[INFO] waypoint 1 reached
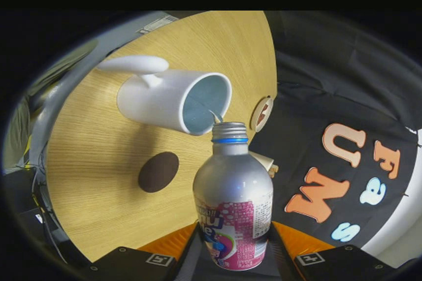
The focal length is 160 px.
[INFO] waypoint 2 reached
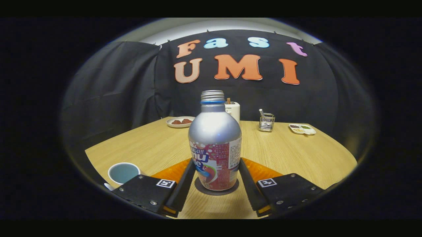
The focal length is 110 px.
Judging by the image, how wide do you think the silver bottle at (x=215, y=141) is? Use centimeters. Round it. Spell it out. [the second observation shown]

Six centimetres

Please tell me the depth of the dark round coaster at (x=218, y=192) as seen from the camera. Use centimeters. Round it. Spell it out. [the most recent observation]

Sixteen centimetres

